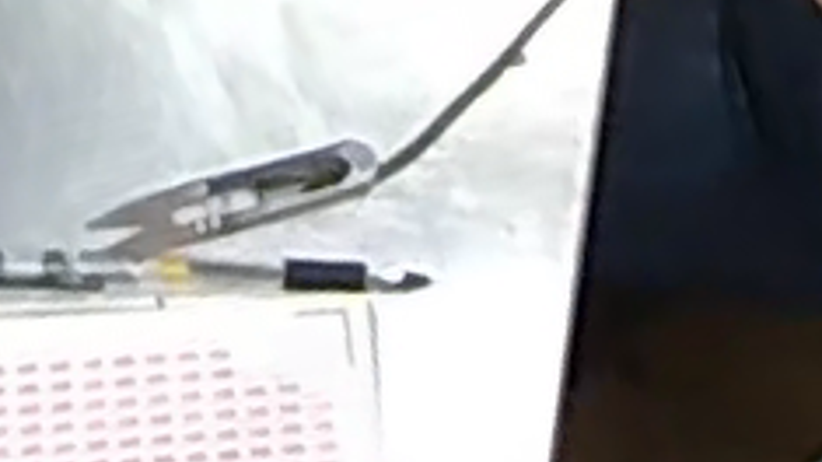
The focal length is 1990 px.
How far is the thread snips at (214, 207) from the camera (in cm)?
71.1
